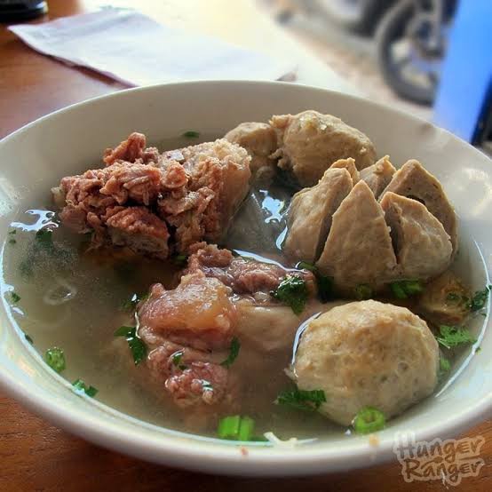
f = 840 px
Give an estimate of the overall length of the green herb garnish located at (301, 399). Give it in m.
0.016 m or so.
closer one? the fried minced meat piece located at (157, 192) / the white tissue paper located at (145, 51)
It looks like the fried minced meat piece is nearer.
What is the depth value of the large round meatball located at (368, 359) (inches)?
That's 10.0 in.
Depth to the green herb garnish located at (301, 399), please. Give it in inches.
Maybe 10.5 in.
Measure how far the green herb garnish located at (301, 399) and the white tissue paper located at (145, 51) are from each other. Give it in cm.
About 26.9 cm.
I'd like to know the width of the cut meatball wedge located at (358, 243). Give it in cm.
I'd say 2.3 cm.
